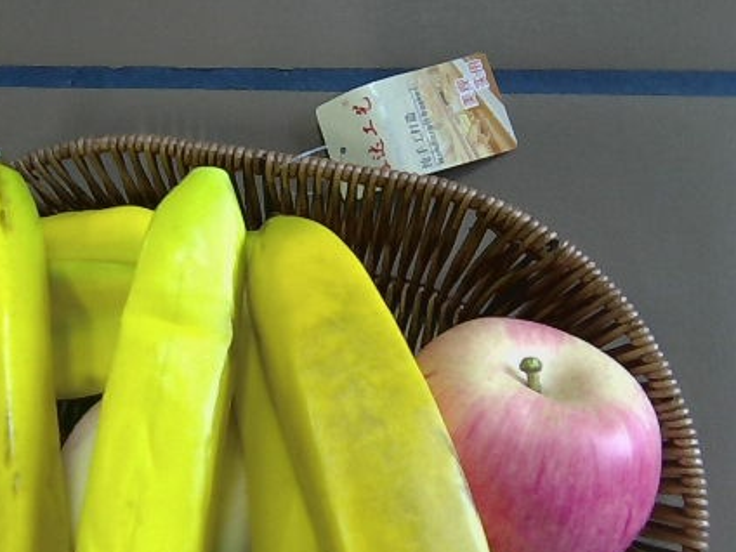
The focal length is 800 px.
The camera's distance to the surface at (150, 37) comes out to 34.5 cm.
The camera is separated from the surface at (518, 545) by 22.4 cm.
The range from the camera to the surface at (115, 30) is 34.8 cm.
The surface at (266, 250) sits 23.8 cm from the camera.
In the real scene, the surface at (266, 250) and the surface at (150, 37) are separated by 15.8 cm, point to point.
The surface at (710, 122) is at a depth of 31.4 cm.
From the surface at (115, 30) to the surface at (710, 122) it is 24.9 cm.
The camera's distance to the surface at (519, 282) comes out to 28.9 cm.
